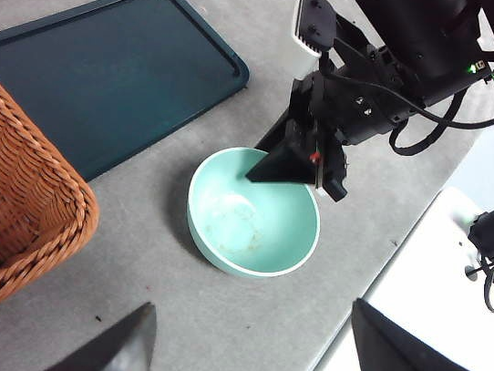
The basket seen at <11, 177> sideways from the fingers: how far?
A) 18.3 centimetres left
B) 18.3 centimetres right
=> A)
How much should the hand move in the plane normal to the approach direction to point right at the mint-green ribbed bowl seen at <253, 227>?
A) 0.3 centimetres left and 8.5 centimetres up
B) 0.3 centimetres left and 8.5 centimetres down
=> B)
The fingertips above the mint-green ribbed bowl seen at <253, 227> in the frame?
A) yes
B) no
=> B)
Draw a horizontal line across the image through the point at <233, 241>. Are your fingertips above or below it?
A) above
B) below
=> B)
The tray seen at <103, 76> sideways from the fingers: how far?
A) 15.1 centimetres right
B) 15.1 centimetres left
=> B)
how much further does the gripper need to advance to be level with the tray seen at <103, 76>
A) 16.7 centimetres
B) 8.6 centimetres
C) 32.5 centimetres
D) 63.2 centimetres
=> C)
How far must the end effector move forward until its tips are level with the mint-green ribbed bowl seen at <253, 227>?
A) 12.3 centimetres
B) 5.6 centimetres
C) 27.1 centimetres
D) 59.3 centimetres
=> C)
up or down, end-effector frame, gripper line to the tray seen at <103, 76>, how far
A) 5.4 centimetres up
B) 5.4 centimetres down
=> A)
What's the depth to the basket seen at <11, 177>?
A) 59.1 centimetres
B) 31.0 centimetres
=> B)
